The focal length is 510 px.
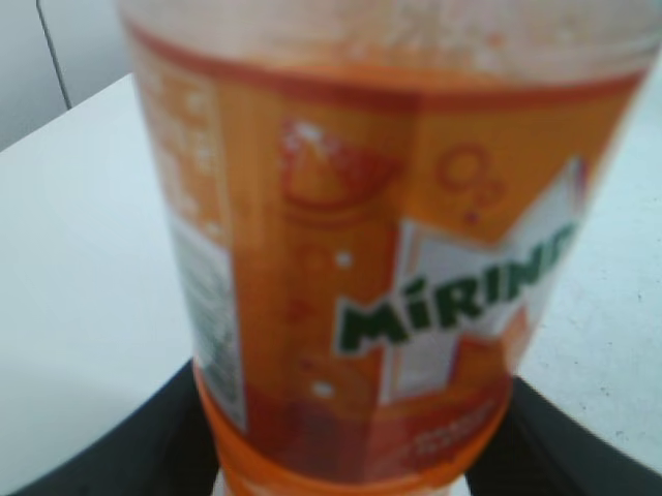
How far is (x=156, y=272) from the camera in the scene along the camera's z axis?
243mm

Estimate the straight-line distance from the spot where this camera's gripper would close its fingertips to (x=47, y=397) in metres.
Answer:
0.132

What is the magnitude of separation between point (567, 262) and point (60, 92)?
14.61 inches

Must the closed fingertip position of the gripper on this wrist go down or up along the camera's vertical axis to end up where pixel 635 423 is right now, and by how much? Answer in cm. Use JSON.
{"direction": "down", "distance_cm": 3.6}

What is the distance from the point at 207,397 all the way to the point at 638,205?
0.300 meters

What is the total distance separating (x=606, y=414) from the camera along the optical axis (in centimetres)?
19.4

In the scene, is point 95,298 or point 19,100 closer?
point 95,298

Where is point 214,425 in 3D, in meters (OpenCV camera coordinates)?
(-0.023, 0.039, 0.103)

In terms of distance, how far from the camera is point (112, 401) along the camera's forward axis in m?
0.191

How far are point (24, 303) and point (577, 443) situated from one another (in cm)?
22.6

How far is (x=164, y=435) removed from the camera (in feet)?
0.265

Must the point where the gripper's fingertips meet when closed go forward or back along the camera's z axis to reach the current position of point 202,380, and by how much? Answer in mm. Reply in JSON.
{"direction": "back", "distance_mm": 22}

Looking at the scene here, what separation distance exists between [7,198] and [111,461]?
0.848 feet

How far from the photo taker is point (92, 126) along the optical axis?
1.126 feet

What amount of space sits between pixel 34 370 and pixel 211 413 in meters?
0.140

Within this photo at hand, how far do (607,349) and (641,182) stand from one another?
157 mm

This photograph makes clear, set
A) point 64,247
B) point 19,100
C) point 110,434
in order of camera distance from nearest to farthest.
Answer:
point 110,434 < point 64,247 < point 19,100

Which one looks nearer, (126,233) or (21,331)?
(21,331)

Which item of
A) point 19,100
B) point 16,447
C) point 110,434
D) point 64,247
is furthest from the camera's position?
point 19,100

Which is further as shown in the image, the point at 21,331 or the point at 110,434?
the point at 21,331

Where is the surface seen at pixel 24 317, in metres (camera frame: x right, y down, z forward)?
(-0.131, 0.037, 0.219)

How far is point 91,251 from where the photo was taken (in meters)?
0.252

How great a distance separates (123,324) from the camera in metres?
0.219

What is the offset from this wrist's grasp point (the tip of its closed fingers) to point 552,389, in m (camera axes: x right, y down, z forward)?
(0.084, 0.027, 0.082)

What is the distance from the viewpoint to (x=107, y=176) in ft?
0.986

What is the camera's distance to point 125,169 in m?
0.307

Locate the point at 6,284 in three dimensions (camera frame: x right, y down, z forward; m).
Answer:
(-0.147, 0.024, 0.233)
